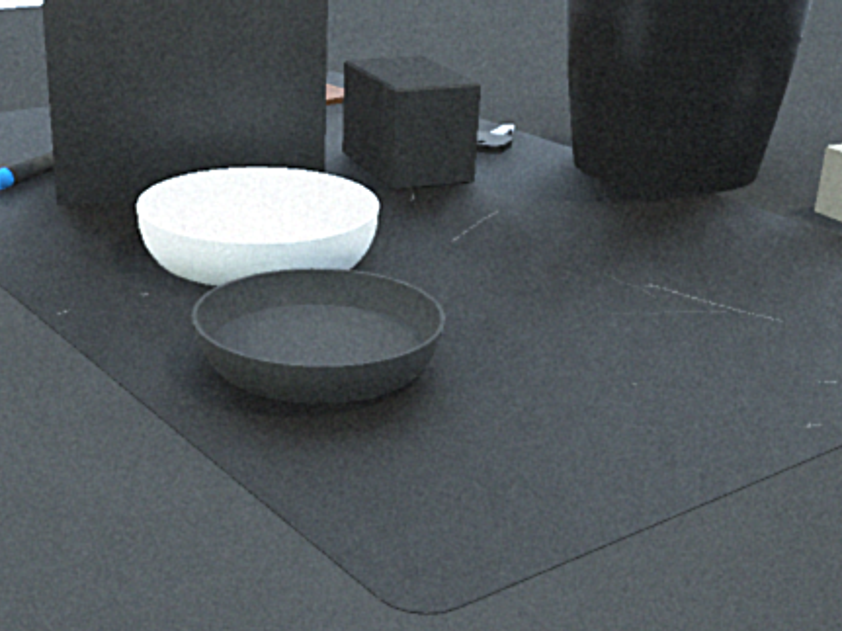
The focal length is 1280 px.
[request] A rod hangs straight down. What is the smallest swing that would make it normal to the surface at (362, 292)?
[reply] 71 deg
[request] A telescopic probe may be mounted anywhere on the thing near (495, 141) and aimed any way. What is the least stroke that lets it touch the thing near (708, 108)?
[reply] 2.8 centimeters
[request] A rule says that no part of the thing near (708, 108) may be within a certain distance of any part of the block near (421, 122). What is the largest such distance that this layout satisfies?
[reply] 4.4 centimeters
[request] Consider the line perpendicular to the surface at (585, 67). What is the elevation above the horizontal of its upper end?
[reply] 8 deg
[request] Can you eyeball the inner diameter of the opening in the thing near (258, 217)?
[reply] 7.9 centimeters
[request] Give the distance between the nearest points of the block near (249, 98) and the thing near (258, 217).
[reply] 2.1 centimeters
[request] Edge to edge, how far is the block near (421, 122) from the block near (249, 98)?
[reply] 2.2 centimeters
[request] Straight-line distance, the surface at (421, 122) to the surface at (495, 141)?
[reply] 7.5 centimeters
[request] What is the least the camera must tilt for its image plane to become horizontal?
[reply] 67 deg
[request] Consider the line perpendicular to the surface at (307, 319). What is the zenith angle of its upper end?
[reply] 0 deg
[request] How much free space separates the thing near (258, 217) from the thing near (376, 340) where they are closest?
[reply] 1.4 centimeters
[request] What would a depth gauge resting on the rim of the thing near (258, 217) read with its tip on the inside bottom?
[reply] 1.5 centimeters
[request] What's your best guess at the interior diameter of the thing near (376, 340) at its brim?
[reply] 6.9 centimeters
